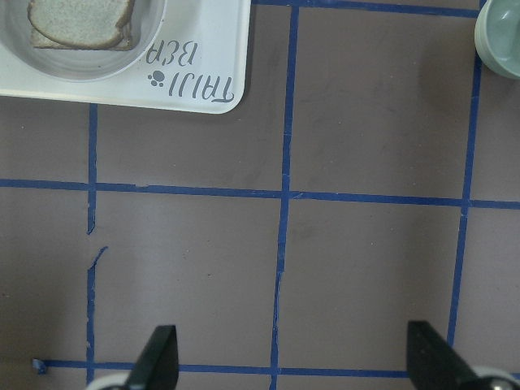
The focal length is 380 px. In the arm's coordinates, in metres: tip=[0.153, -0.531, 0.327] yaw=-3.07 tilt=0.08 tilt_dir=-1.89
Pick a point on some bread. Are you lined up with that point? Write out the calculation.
Bread: at (89, 24)
Where the gripper would land: (263, 231)
Gap right in the image ≈ -0.190 m
Gap up in the image ≈ 0.242 m
Image right, in the arm's axes = (cos(yaw), sin(yaw)) = (cos(-3.07), sin(-3.07)) = (-0.997, -0.072)
Image up, in the arm's axes = (-sin(yaw), cos(yaw)) = (0.072, -0.997)
Move = gap right · image right + gap up · image up = -0.190 · (-0.997, -0.072) + 0.242 · (0.072, -0.997) = (0.207, -0.228) m
Target = tip + move = (0.153, -0.531) + (0.207, -0.228) = (0.360, -0.759) m
Length of the move = √(0.207² + (-0.228)²) = 0.308 m
Lined up (within 0.02 m)? 0.308 ≥ 0.02, so no
